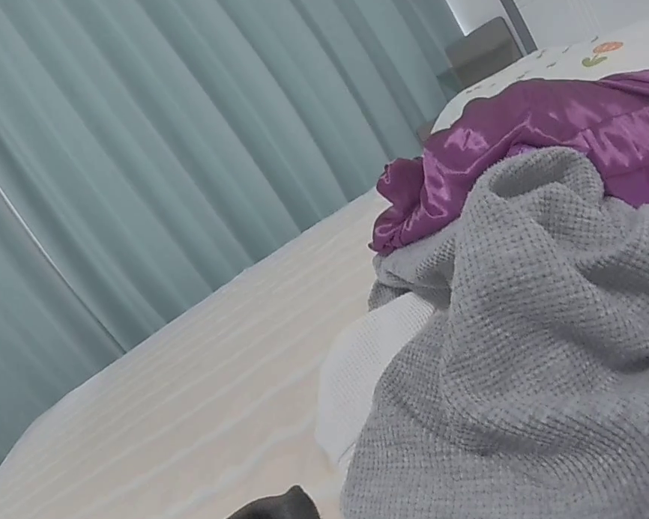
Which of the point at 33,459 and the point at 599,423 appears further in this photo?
the point at 33,459

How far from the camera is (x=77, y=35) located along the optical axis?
1.138m

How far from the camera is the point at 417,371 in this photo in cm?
16.9

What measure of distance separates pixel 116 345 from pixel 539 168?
5.140 feet

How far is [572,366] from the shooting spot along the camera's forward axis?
0.119 metres

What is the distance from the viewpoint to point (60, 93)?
116.6 cm

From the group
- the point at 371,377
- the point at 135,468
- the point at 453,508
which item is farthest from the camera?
the point at 135,468

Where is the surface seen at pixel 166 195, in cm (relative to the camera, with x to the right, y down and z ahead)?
(-54.8, -23.7, 131.6)

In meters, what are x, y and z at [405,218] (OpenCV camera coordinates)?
(0.061, -0.032, 0.294)

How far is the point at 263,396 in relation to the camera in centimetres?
34.7

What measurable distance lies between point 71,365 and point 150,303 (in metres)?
0.462

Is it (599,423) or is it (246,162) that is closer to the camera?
(599,423)

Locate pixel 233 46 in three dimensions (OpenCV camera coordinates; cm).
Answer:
(-30.0, -74.2, 126.9)

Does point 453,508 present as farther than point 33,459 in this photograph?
No

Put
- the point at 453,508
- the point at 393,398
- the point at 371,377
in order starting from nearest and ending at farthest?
the point at 453,508 < the point at 393,398 < the point at 371,377

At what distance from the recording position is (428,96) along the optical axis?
1.463m

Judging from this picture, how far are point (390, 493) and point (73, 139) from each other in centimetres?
149.9

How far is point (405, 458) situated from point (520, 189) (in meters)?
0.123

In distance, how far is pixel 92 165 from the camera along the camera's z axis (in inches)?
48.85

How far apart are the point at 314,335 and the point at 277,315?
135mm

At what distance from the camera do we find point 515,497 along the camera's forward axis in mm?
110

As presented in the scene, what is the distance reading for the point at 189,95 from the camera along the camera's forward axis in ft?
4.169

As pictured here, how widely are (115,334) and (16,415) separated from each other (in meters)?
0.711
